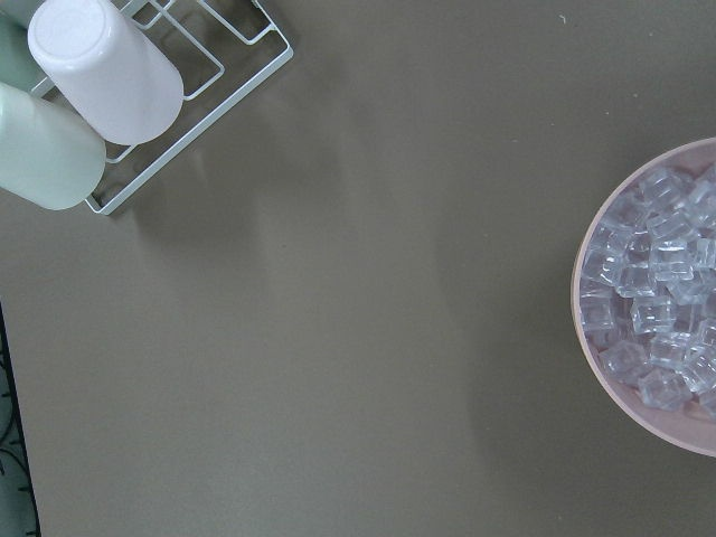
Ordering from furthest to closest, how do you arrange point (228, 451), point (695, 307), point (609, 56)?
point (228, 451) → point (609, 56) → point (695, 307)

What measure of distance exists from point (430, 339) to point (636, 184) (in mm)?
194

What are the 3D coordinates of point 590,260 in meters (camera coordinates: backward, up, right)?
(-0.344, 0.008, 0.153)

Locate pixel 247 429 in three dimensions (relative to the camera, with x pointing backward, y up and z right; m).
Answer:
(-0.460, -0.139, -0.098)

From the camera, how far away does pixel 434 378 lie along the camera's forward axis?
43.7 centimetres

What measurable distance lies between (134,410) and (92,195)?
201mm

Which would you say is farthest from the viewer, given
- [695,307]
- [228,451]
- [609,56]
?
[228,451]

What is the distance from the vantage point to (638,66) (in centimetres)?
41.5

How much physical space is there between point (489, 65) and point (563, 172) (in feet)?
0.354

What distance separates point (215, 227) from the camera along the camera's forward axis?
1.522 ft

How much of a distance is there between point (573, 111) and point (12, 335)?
54.1cm

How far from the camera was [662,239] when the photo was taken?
1.157 ft

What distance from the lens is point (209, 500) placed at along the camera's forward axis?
464 mm

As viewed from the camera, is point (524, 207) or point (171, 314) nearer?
point (524, 207)

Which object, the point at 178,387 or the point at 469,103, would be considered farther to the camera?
the point at 178,387

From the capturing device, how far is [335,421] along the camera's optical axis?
0.449 meters

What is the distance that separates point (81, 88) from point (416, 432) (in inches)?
13.93

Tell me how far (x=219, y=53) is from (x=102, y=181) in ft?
0.521

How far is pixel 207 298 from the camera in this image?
0.465 m

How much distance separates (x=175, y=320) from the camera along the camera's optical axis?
469 millimetres

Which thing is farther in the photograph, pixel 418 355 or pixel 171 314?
pixel 171 314

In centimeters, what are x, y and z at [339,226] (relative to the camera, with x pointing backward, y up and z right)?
(-44.8, 3.9, -1.6)

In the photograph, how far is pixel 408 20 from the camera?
0.440 meters
